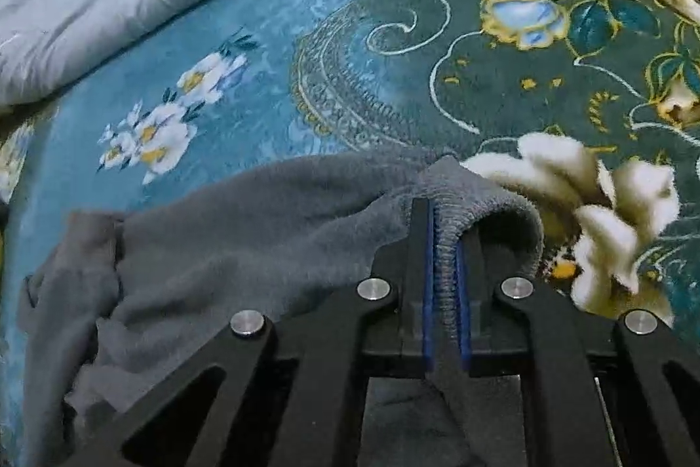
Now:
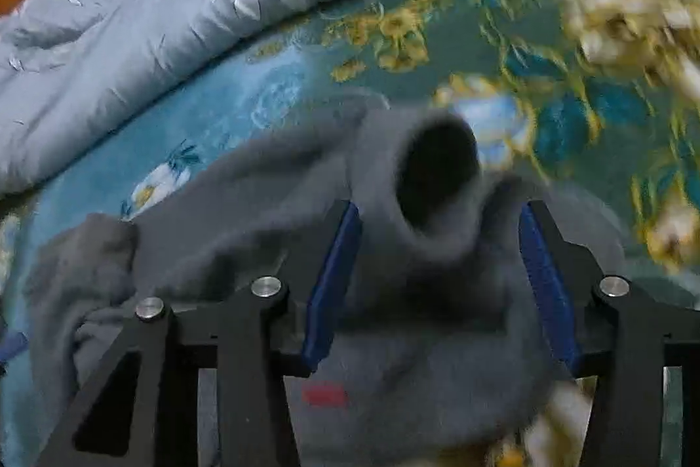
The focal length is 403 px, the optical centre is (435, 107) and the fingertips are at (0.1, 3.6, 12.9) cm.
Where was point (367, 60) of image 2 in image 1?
out of view
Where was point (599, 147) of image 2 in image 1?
[618, 41]
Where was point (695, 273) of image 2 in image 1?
[694, 131]
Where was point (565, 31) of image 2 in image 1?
out of view
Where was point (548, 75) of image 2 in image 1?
out of view
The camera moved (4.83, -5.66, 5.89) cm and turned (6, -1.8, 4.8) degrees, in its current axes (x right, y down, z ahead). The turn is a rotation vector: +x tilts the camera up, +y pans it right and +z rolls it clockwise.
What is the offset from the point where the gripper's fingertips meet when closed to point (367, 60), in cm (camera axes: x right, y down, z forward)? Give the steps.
In image 1: out of view, so can't triangulate
Estimated depth ≈ 34.3 cm
Right of the camera = (x - centre x) × depth / focal length = (367 - 435) × 34.3 / 403 = -5.8 cm
Down from the camera = (y - centre y) × depth / focal length = (60 - 107) × 34.3 / 403 = -4.0 cm
Offset = (right, down, depth) - fingertips = (-5.8, -4.0, 34.3) - (0.1, 3.6, 12.9) = (-5.9, -7.6, 21.4) cm
If I closed now, would that point be between the fingertips? no
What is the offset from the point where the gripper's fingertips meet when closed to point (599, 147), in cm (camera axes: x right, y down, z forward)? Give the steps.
In image 1: (618, 41)
Lens distortion: too large to triangulate
Estimated depth ≈ 21.9 cm
Right of the camera ≈ 9.5 cm
Down from the camera ≈ 2.4 cm
Offset = (right, down, depth) - fingertips = (9.5, 2.4, 21.9) - (0.1, 3.6, 12.9) = (9.4, -1.2, 9.0) cm
If I closed now, would that point be between the fingertips? no
